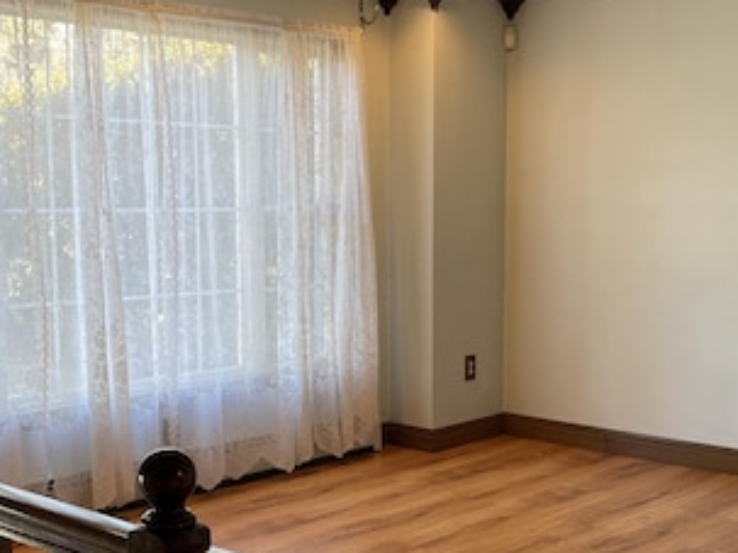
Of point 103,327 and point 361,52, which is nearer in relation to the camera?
point 103,327

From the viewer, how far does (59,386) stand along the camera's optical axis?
4.22m

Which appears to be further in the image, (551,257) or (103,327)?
(551,257)

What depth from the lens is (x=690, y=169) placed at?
518 cm

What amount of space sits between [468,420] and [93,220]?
2342 mm

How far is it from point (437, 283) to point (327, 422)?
2.88 ft

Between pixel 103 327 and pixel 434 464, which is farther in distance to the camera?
pixel 434 464

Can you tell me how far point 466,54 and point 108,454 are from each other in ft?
8.71

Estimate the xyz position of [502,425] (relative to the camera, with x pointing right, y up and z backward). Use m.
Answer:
(0.72, -0.80, -5.91)

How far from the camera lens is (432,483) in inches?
195

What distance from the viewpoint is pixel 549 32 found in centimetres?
567

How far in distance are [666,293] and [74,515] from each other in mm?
4336

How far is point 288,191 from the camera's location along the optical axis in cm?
504

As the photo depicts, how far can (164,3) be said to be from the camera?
4561mm

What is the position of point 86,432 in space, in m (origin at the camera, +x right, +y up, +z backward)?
(-1.10, -0.61, -4.31)

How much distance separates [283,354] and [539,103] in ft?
6.15

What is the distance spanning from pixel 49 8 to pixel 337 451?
2.39 metres

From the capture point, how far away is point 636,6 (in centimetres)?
533

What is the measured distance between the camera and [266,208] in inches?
196

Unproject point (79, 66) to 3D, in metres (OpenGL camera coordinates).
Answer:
(-1.09, 0.78, -4.24)

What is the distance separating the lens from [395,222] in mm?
5591
